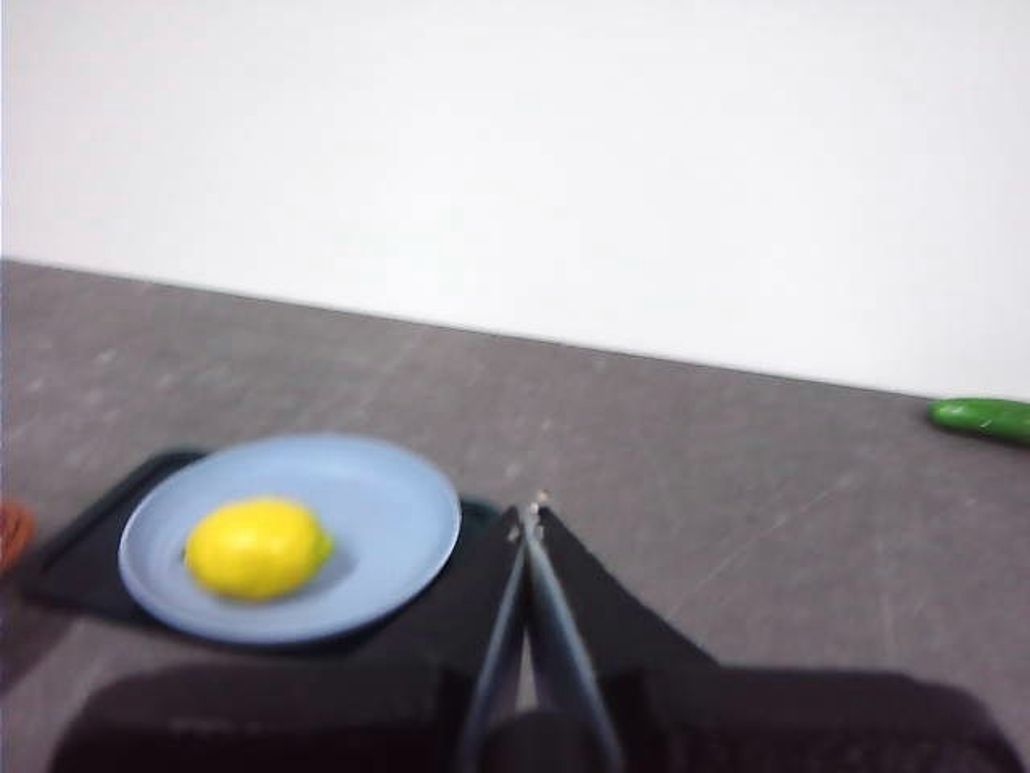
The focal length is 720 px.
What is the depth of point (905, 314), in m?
0.76
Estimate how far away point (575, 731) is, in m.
0.08
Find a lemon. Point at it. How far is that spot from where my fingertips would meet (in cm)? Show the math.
Where the fingertips would meet: at (533, 558), depth ≈ 12.3 cm
Lemon: at (258, 548), depth ≈ 40.3 cm
Ahead = object depth − fingertip depth = 40.3 − 12.3 = 28.0 cm
Right of the fingertips ≈ -15.0 cm
Down from the fingertips ≈ 6.1 cm
Straight-line distance = √(ahead² + right² + down²) = √(28.0² + (-15.0)² + 6.1²) = 32.3 cm
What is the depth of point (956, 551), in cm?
55.2
